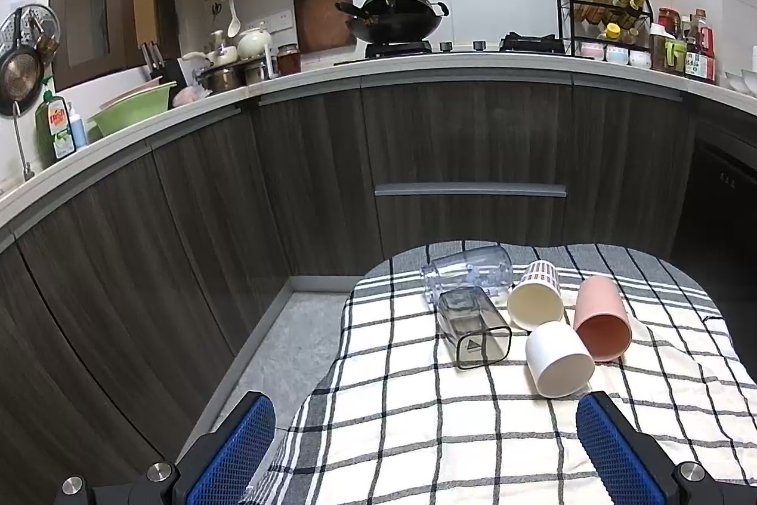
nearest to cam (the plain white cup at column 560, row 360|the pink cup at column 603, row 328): The plain white cup.
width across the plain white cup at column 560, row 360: 6.3 centimeters.
